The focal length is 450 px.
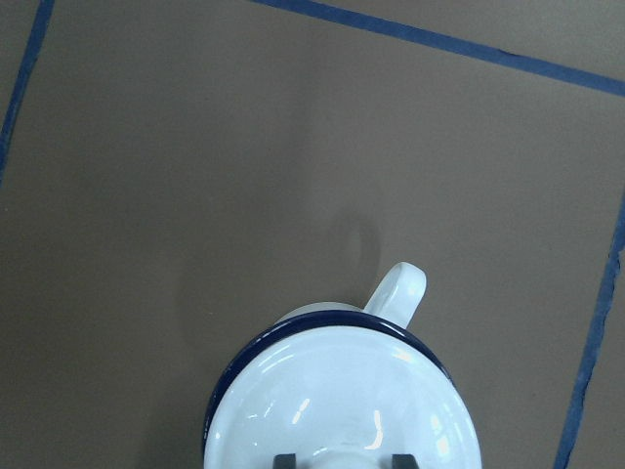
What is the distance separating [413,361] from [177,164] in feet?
0.66

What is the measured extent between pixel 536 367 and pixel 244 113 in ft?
0.81

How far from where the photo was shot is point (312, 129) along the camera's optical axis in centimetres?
29.4

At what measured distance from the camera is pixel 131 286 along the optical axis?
0.962 feet

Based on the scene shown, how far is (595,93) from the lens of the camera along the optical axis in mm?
290

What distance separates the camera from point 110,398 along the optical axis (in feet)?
0.96

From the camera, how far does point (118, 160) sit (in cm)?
29.6

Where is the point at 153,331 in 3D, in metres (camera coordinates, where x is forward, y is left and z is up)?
(0.292, 0.102, -0.061)

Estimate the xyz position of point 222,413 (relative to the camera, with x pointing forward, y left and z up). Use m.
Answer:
(0.167, 0.033, -0.065)

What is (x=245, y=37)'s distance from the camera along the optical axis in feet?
0.97

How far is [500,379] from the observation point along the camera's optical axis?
0.941 feet

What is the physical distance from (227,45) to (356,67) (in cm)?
8.6

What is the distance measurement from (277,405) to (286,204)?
0.15 meters

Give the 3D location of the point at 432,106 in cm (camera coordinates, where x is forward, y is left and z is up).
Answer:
(29.3, -7.7, 8.4)

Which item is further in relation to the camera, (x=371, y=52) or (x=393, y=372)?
(x=371, y=52)

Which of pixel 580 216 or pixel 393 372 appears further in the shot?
pixel 580 216

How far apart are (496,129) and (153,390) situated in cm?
27.7

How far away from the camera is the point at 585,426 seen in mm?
285

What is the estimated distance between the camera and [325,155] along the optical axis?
29.4cm

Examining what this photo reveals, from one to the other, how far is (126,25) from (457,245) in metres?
0.26
